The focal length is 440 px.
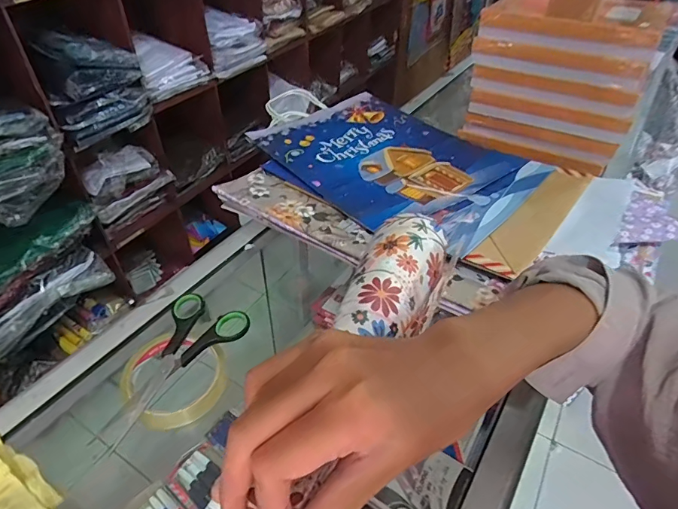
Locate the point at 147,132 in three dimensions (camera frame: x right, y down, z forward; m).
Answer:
(-0.515, -0.325, 1.160)

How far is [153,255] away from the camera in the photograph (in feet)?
5.125

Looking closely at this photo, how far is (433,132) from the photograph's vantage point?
699mm

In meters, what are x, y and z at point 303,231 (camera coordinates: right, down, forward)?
(-0.043, -0.027, 0.524)

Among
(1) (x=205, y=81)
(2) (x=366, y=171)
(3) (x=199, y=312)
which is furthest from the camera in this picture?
(1) (x=205, y=81)

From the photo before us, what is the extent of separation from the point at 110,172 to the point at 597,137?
105.3 cm

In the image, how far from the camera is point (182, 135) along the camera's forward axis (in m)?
1.428

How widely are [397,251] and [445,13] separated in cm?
231.5

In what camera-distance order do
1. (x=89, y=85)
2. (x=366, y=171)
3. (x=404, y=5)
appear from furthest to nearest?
(x=404, y=5), (x=89, y=85), (x=366, y=171)

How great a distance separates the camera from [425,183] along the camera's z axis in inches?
23.87

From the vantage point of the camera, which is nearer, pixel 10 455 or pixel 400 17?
pixel 10 455

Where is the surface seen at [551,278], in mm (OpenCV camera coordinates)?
(150, 17, 321)

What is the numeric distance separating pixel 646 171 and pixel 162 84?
4.221 ft

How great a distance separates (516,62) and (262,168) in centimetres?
40.5

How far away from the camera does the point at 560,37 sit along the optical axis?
0.648 meters

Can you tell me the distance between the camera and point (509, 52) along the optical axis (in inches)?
26.66

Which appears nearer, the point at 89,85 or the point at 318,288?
the point at 318,288

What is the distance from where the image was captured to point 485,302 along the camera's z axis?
45.9 centimetres

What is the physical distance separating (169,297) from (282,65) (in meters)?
1.372

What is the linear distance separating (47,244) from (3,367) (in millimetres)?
412

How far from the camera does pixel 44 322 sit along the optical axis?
106.4 cm

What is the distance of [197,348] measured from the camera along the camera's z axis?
397 mm

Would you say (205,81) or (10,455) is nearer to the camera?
(10,455)
